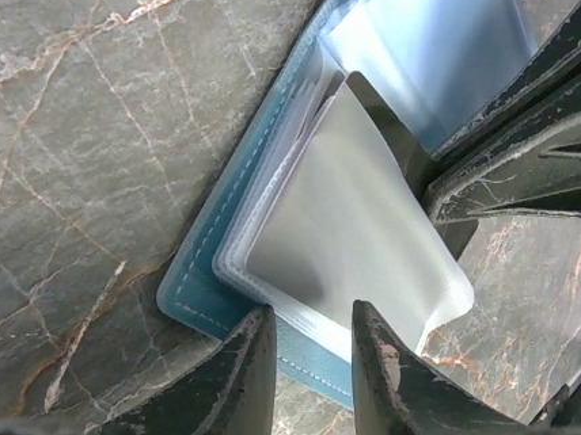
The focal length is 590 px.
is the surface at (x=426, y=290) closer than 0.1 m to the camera No
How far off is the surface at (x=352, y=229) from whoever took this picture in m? It's about 0.157 m away.
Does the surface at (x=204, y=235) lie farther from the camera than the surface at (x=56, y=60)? Yes
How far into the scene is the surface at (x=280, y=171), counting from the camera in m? Around 0.139 m.
